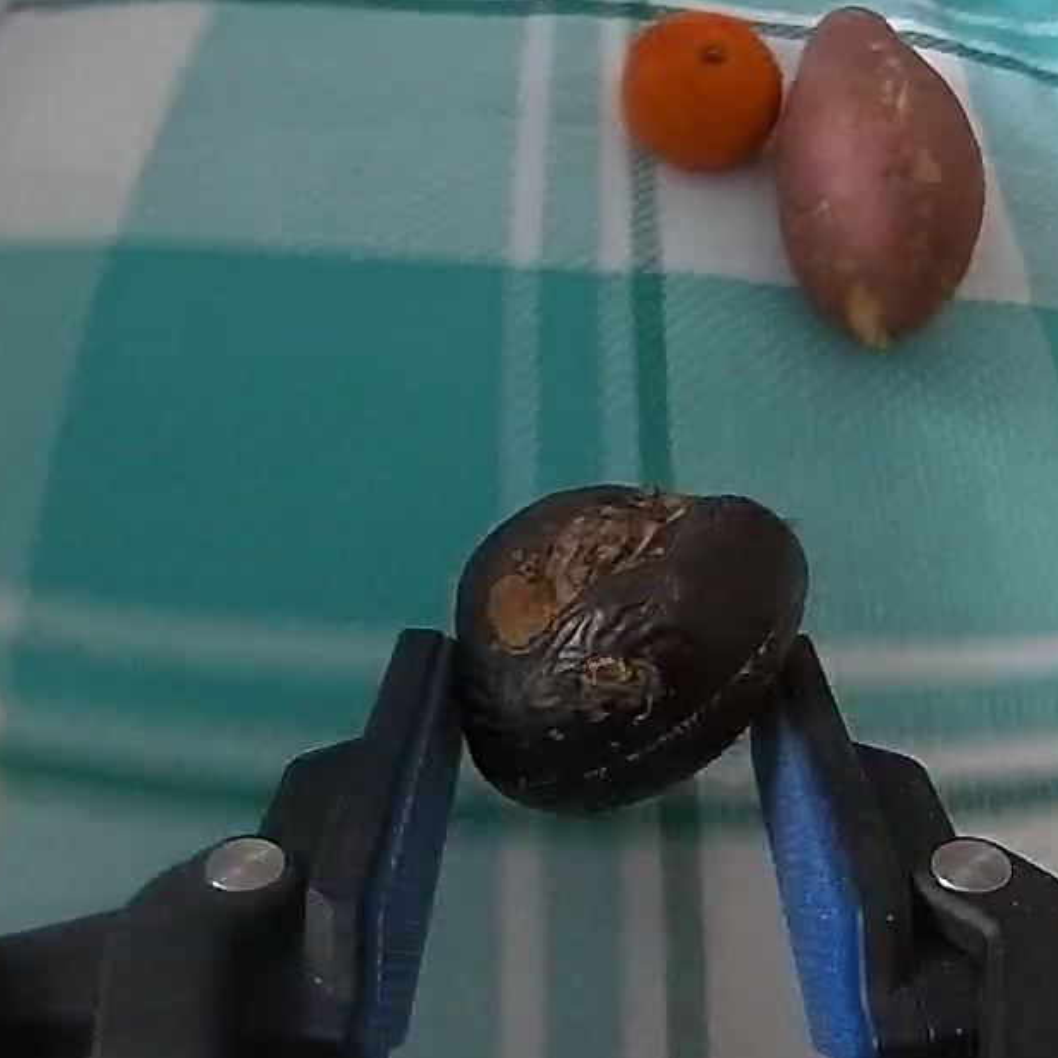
For a 5 cm opening, is the brown oval fruit at 626,632 narrow enough?
yes
Which one is more in the foreground, the brown oval fruit at 626,632 or the small orange fruit at 701,90?
brown oval fruit
